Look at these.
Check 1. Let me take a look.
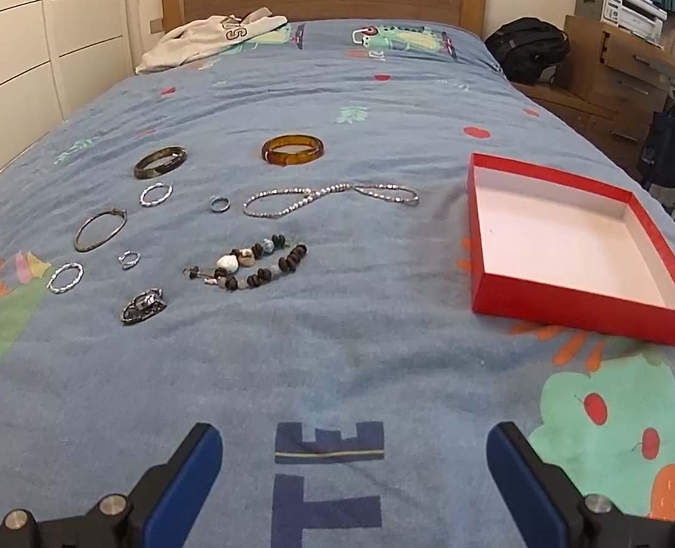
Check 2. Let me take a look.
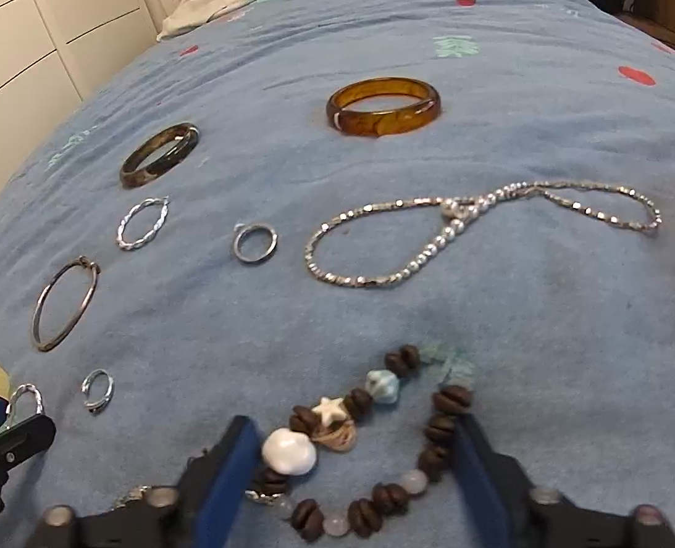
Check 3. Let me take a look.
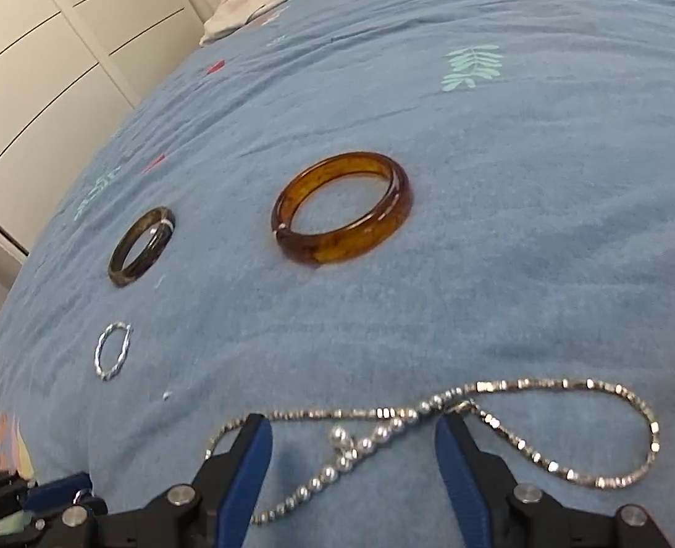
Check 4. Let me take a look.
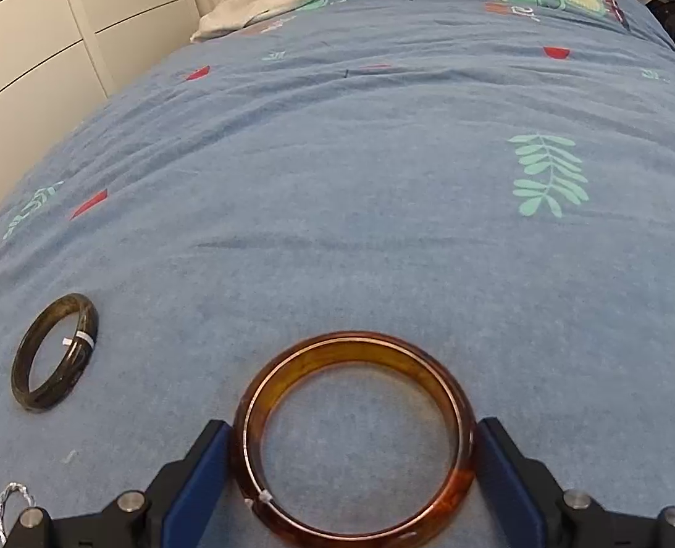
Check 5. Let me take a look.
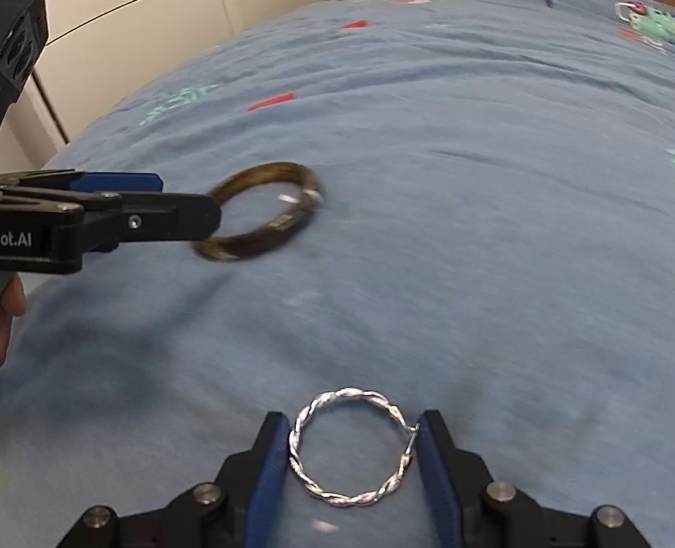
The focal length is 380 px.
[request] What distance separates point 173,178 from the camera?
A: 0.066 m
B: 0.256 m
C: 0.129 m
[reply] B
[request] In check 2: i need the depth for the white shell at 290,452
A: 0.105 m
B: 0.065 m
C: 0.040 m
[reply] A
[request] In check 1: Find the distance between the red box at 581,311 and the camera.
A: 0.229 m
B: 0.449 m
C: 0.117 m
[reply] A
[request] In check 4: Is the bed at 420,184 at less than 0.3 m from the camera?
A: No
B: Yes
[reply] B
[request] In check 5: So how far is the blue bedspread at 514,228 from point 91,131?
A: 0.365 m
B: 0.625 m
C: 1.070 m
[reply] B
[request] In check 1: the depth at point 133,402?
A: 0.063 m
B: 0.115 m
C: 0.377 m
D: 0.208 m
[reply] D
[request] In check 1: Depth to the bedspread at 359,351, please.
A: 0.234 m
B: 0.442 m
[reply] A
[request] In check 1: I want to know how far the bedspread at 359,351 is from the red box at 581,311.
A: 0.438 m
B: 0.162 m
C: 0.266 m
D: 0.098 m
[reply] B
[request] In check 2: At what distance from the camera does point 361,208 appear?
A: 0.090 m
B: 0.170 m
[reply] B
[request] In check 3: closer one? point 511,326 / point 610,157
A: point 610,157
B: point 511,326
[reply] B
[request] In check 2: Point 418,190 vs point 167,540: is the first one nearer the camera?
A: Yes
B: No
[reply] B
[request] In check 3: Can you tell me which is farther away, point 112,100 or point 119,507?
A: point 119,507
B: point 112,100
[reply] B
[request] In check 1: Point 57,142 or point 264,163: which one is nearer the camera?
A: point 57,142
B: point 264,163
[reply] B
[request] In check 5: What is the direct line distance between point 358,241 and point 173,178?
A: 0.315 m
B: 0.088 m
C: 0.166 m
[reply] C
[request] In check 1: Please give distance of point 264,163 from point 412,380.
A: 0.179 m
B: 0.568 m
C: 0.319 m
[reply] C
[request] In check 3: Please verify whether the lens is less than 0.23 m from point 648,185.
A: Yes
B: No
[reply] A
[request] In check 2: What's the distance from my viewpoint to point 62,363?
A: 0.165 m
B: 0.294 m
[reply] A
